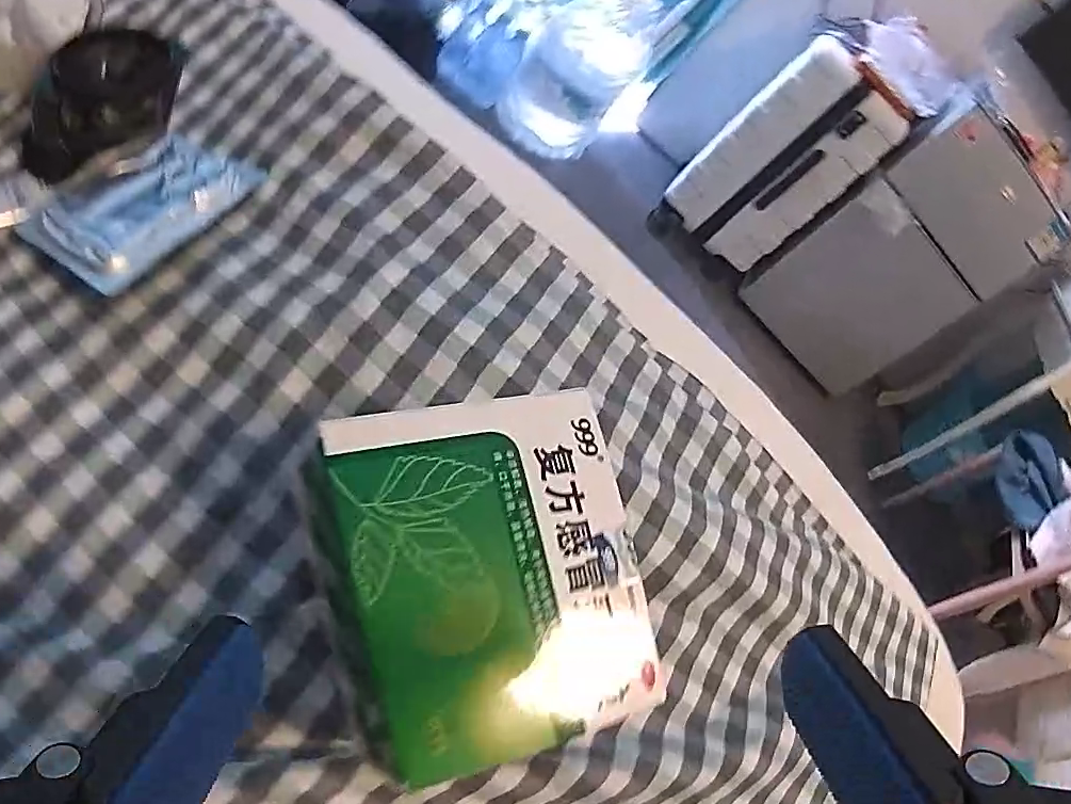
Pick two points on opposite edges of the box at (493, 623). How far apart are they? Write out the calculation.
Actual span ≈ 9.2 cm
Opposite edges: (439, 407), (527, 755)
Span in pixels = √((527 − 439)² + (755 − 407)²) = 359 px
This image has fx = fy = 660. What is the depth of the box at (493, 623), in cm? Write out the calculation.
Depth = focal length × actual span ÷ span in pixels = 660 × 9.2 ÷ 359 = 16.9 cm
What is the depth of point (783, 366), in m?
1.55
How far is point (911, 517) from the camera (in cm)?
156.6
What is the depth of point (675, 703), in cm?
25.5
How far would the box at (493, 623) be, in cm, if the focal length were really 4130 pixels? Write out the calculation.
Depth = focal length × actual span ÷ span in pixels = 4130 × 9.2 ÷ 359 = 105.8 cm
